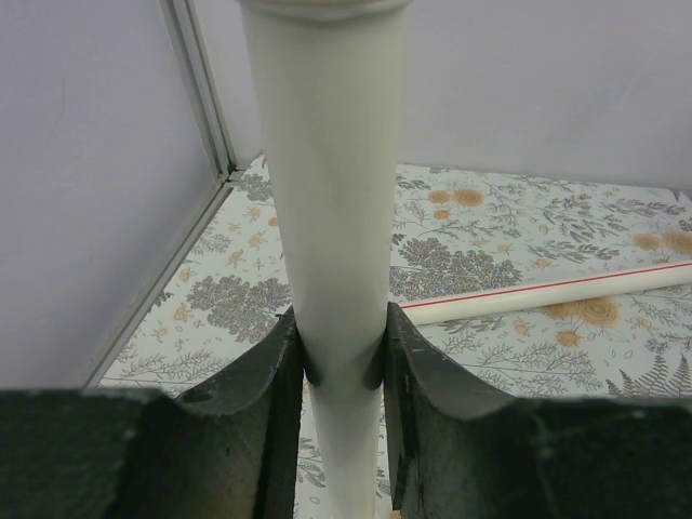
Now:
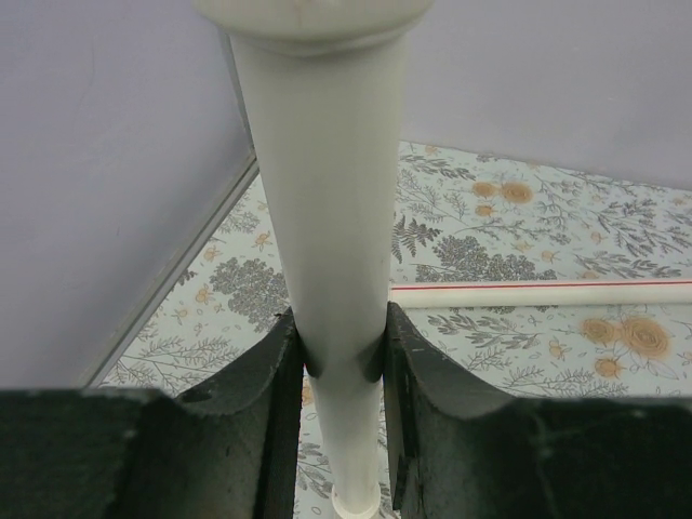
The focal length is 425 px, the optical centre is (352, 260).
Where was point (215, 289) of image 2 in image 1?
[193, 306]
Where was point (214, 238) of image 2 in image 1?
[188, 260]
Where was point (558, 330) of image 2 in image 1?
[521, 311]
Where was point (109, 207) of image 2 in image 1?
[82, 233]
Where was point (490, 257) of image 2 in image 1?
[452, 254]
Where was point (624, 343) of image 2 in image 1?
[579, 316]
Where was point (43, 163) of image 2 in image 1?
[17, 189]
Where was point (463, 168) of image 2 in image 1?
[418, 180]
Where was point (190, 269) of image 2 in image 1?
[166, 291]
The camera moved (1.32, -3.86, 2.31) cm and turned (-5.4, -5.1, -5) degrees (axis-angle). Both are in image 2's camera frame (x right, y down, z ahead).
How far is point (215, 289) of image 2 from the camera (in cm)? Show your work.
Same point in image 1: (193, 306)
Lens distortion: small
Corrected for the turn = (193, 306) rotated by (5.4, 5.1, 5) degrees = (234, 253)
Shift in y = 253 - 289 = -36 px
Pixels from centre = 253 - 260 = -7 px
Depth = (focal length · move down - pixels from centre · move ahead) / shift = (425 · (-3.86) - (-7) · 2.31) / (-36) = (-1640.5 - (-16.17)) / (-36) = -1624.33 / (-36) = 45.1 cm
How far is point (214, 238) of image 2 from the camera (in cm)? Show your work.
Same point in image 1: (188, 260)
Lens distortion: small
Corrected for the turn = (188, 260) rotated by (5.4, 5.1, 5) degrees = (232, 208)
Shift in y = 208 - 238 = -30 px
Pixels from centre = 208 - 260 = -52 px
Depth = (focal length · move down - pixels from centre · move ahead) / shift = (425 · (-3.86) - (-52) · 2.31) / (-30) = (-1640.5 - (-120.12)) / (-30) = -1520.38 / (-30) = 50.7 cm
